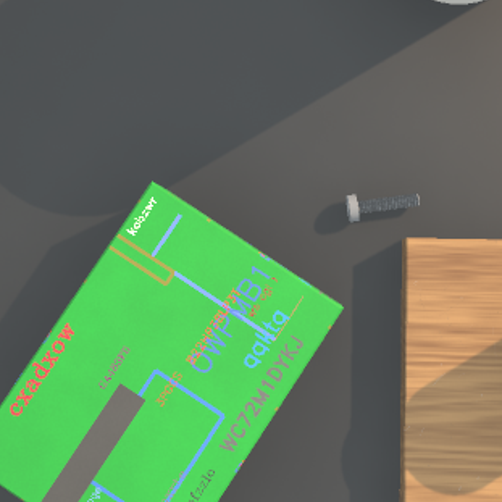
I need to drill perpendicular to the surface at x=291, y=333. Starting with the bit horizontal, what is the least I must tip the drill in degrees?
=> approximately 90°
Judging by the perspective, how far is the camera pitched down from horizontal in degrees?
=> approximately 86°
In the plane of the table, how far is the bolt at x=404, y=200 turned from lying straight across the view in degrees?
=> approximately 7°
